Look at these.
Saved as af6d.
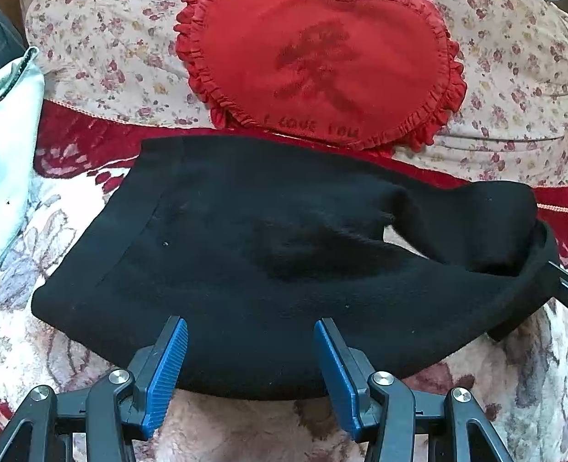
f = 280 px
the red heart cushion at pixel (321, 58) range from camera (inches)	12
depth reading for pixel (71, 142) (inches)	13
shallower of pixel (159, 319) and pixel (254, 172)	pixel (159, 319)
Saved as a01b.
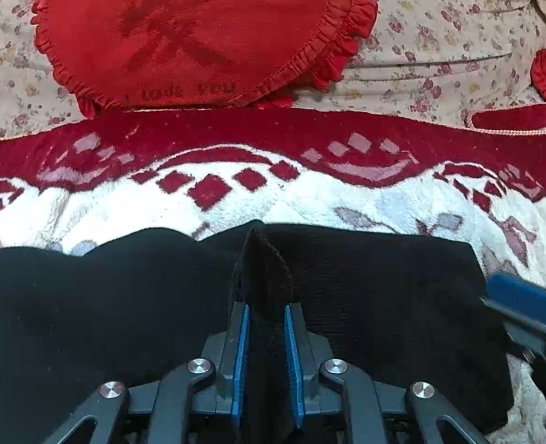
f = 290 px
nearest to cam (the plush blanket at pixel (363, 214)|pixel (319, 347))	pixel (319, 347)
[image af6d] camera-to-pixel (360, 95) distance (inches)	14
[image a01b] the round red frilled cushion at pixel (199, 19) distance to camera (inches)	9
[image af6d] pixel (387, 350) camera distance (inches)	6
